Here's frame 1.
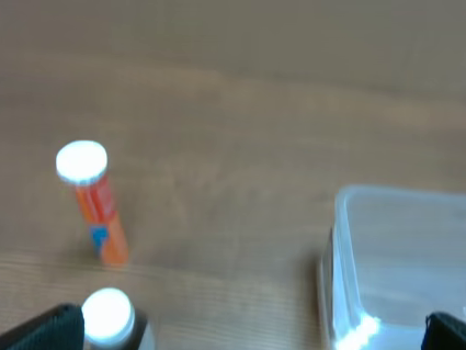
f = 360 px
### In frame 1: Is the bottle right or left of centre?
Left.

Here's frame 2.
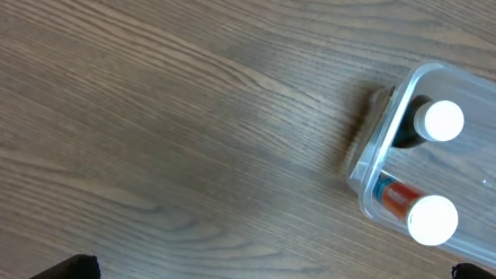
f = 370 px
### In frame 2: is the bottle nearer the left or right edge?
Right.

